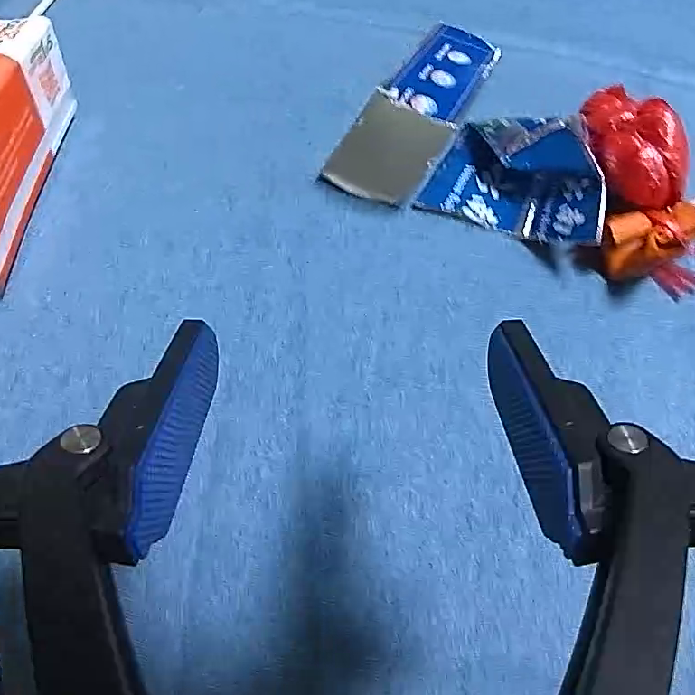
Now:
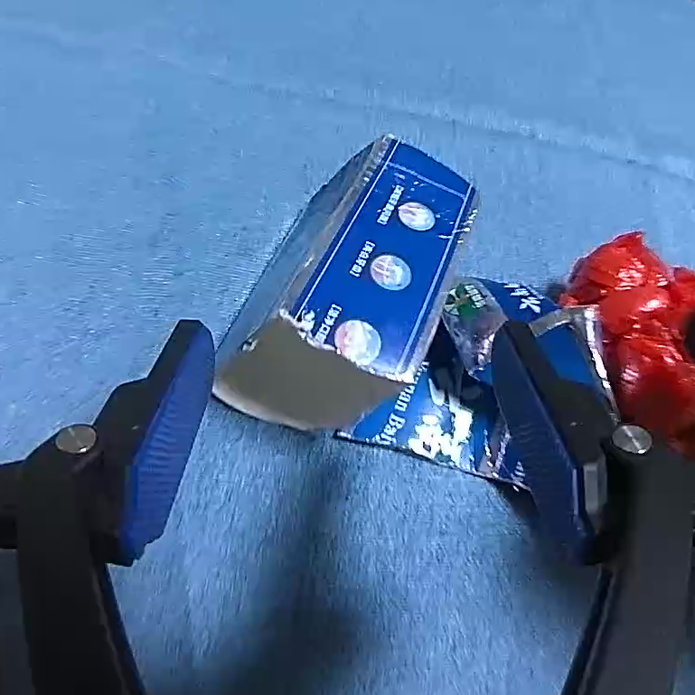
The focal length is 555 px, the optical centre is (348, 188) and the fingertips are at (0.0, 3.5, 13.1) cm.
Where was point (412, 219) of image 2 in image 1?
[456, 58]
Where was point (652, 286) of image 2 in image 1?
[625, 108]
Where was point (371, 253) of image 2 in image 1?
[430, 71]
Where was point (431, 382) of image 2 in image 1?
[477, 177]
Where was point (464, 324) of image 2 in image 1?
[497, 136]
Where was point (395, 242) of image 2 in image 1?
[446, 67]
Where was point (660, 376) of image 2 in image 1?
[632, 157]
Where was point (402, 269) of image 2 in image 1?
[450, 78]
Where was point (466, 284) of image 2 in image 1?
[499, 119]
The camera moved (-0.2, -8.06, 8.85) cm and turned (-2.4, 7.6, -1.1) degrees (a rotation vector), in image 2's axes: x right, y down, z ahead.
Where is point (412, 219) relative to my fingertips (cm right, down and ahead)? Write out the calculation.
Match in image 1: (456, 58)
Lens distortion: small
With the camera's turn undone = (456, 58) rotated by (2.4, -7.6, 1.1) degrees = (384, 37)
Disparity in y = 37 - 219 = -182 px
Pixels from centre = 37 - 188 = -151 px
Depth = (focal length * move down - pixels from centre * move ahead) / disparity = (555 * (-8.06) - (-151) * 8.85) / (-182) = (-4473.3 - (-1336.35)) / (-182) = -3136.95 / (-182) = 17.2 cm
Right of the camera = (x - centre x) * depth / focal length = (412 - 348) * 17.2 / 555 = 2.0 cm
Down from the camera = (y - centre y) * depth / focal length = (219 - 188) * 17.2 / 555 = 1.0 cm
Offset = (right, down, depth) - fingertips = (2.0, 1.0, 17.2) - (0.0, 3.5, 13.1) = (2.0, -2.5, 4.1) cm
Between the fingers? no
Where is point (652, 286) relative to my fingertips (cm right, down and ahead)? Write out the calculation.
Match in image 1: (625, 108)
Lens distortion: too large to triangulate
Depth ~ 16.8 cm
Right of the camera ~ 10.4 cm
Down from the camera ~ 3.4 cm
Offset = (right, down, depth) - fingertips = (10.4, 3.4, 16.8) - (0.0, 3.5, 13.1) = (10.4, -0.1, 3.7) cm
Between the fingers? no
